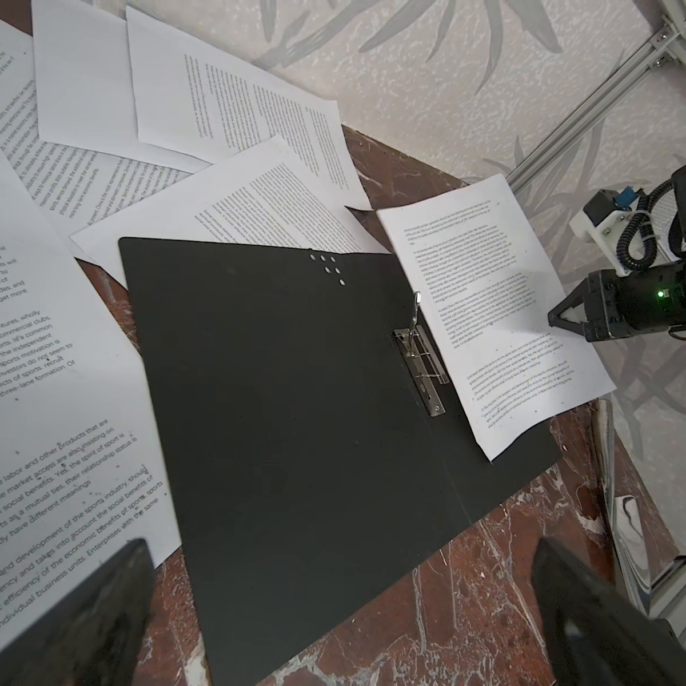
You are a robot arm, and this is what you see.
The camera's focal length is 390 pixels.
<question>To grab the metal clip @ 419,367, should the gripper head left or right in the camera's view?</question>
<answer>right</answer>
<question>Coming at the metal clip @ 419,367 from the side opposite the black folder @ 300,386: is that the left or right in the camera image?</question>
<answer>right</answer>
